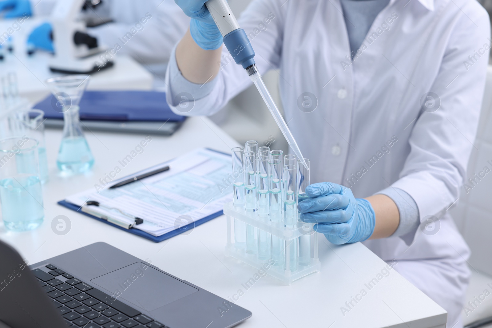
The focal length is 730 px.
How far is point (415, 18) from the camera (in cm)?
124.9
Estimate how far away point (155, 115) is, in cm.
146.1
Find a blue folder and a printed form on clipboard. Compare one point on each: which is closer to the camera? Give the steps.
Blue folder: pixel (117, 107), depth ≈ 149.6 cm
Printed form on clipboard: pixel (168, 192), depth ≈ 115.5 cm
Comparison: 115.5 < 149.6
Closer to the camera: printed form on clipboard
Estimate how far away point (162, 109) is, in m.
1.483
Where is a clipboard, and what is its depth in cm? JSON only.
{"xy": [141, 232], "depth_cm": 103.5}
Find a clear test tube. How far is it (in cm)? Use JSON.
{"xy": [304, 225], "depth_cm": 91.2}
